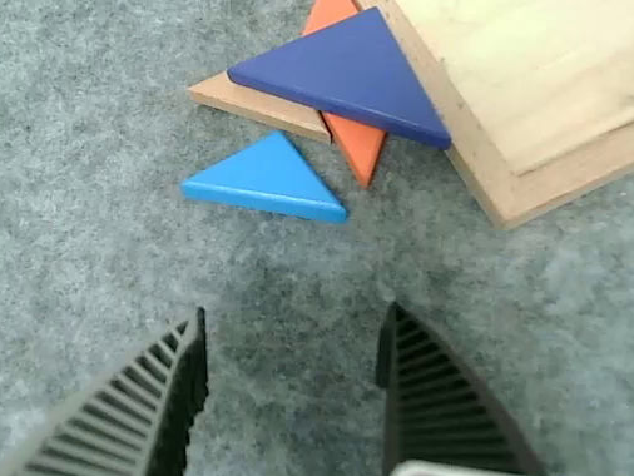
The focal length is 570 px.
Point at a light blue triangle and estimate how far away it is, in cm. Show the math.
Location: (272, 178)
Opposite edges: (262, 209), (275, 132)
Span in pixels = sqrt((275 - 262)**2 + (209 - 132)**2) = 78 px
Real span ~ 2.2 cm
Distance from the camera = focal length * real span / span in pixels = 570 * 2.2 / 78 = 16.1 cm
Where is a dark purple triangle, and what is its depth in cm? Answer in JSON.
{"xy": [347, 73], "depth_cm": 14.4}
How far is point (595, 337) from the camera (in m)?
0.14
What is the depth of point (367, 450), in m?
0.14
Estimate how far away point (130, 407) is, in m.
0.10
